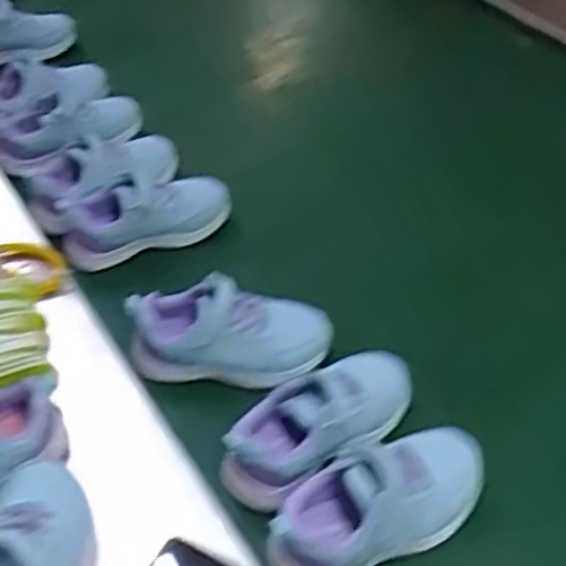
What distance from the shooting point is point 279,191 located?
154.2 cm

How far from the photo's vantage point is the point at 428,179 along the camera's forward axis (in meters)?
1.54

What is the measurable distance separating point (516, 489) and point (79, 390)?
42.4 centimetres

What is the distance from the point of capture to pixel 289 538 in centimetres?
54.0

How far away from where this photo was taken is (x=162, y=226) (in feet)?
2.62

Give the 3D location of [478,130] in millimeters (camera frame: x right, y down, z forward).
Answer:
(378, -295, 1501)

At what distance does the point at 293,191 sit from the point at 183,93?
1.471 feet

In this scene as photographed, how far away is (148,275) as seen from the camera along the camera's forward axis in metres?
0.83

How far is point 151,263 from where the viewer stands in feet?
2.70

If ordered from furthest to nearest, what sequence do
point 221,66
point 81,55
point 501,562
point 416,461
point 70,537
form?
point 221,66 > point 81,55 > point 501,562 > point 416,461 > point 70,537

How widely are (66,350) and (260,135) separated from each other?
0.77 m

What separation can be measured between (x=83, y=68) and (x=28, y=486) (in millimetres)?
609

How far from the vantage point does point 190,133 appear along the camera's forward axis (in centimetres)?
124.0

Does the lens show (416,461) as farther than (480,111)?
No

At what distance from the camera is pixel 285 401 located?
627 millimetres

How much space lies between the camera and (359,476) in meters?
0.57

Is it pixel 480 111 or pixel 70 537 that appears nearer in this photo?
pixel 70 537

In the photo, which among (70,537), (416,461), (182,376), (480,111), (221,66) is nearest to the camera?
(70,537)

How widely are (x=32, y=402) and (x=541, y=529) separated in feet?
1.61

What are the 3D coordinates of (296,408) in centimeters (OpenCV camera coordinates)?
(1.1, 9.9, 62.8)

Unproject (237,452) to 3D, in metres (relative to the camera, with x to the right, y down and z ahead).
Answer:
(-0.033, 0.123, 0.581)

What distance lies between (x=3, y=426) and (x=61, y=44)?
643 millimetres

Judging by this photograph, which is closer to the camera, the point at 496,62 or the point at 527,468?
the point at 527,468
